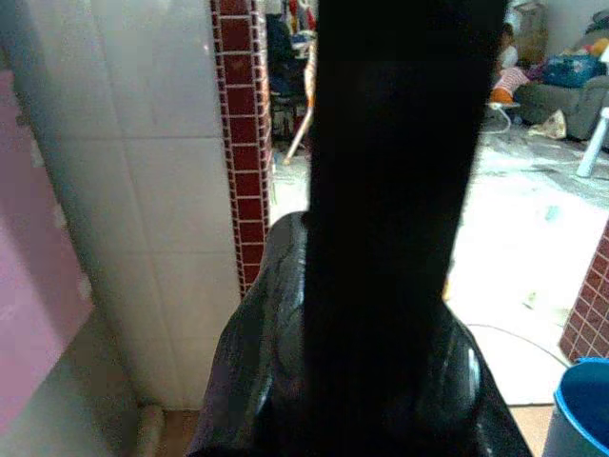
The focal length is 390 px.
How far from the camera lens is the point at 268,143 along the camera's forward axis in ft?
2.425

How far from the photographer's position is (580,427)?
2.339 ft

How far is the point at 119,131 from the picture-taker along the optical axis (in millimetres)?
667

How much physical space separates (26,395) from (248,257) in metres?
0.403

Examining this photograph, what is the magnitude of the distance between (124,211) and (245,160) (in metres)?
0.262

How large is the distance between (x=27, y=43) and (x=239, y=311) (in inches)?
28.94

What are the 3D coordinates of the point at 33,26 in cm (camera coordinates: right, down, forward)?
(-41.2, -30.5, 59.0)

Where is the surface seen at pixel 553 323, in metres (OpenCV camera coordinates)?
(0.810, 0.311, 1.277)

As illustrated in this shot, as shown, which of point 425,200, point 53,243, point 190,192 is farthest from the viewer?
point 190,192

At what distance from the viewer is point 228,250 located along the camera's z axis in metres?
0.780

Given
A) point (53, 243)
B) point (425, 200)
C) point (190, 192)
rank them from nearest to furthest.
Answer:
point (425, 200), point (53, 243), point (190, 192)

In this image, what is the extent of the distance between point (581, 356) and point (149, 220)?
1177 millimetres

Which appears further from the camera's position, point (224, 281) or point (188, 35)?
point (224, 281)

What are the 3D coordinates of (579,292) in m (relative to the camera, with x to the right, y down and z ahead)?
(0.764, 0.180, 1.090)

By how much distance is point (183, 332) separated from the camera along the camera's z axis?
882 mm

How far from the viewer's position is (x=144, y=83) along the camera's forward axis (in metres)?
0.629

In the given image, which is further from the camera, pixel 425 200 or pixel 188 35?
pixel 188 35

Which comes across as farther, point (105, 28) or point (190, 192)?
point (190, 192)

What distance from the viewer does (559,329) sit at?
124.9cm

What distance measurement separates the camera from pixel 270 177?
30.04 inches

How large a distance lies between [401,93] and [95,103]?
0.718 m

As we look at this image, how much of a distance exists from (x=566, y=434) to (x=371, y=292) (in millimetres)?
932

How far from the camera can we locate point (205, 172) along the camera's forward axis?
702mm
